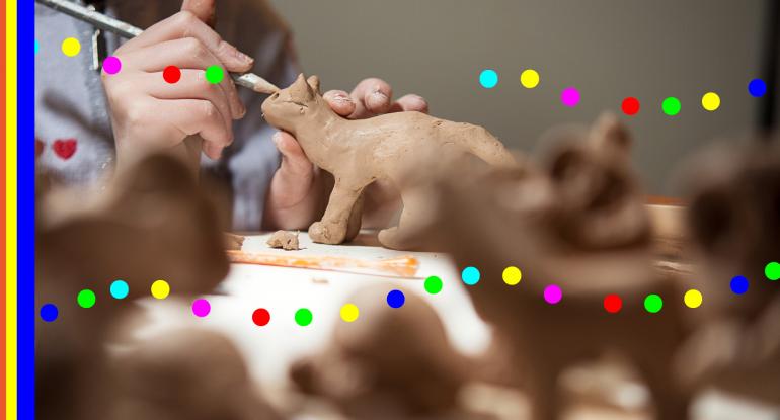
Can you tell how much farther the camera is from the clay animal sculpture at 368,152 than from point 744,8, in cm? Just about 15.1 cm.
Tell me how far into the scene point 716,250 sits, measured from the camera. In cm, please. The camera is 28.5 cm from point 716,250.
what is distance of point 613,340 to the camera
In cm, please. I'd say 29.4 cm.
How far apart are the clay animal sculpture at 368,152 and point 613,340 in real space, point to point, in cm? They're about 21.7 cm apart.
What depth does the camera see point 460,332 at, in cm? It's 33.0 cm away.
